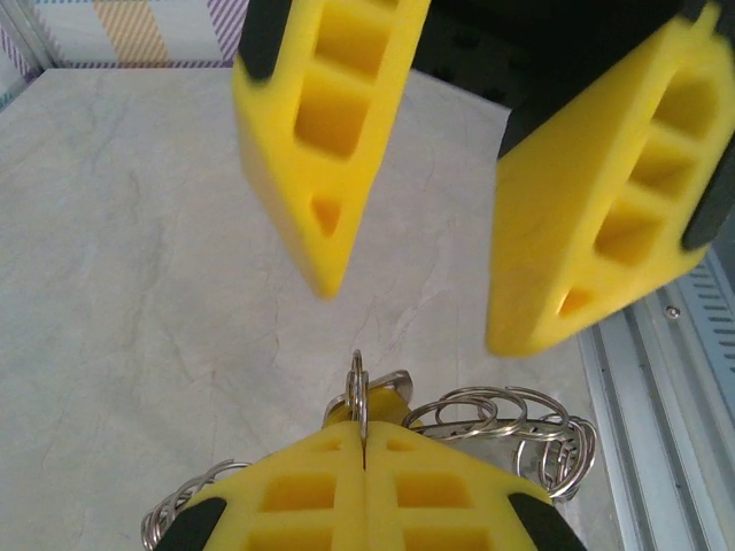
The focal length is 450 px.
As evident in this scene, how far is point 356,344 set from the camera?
1.169 ft

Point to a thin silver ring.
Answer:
(360, 385)

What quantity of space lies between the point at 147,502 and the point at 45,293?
0.231 m

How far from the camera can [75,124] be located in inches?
23.04

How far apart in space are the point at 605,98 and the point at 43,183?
598mm

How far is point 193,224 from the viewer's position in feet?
1.490

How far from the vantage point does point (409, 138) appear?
0.521 m

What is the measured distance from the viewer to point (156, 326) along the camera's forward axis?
0.379 metres

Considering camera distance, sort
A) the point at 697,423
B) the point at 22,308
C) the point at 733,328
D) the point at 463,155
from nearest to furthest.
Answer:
the point at 697,423
the point at 733,328
the point at 22,308
the point at 463,155

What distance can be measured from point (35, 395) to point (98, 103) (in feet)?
1.439

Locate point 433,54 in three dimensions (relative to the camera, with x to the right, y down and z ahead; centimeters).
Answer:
(1.9, -6.0, 12.0)

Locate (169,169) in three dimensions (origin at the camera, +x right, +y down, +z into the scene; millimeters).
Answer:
(-219, -123, 513)

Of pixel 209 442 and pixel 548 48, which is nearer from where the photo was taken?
pixel 548 48

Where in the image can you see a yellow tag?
[388, 404]

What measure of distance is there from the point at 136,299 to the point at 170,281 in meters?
0.032

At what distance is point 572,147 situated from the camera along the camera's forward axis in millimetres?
88

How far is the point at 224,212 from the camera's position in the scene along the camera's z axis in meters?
0.461

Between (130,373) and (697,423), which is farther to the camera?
(130,373)

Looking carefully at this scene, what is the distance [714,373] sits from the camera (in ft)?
1.060
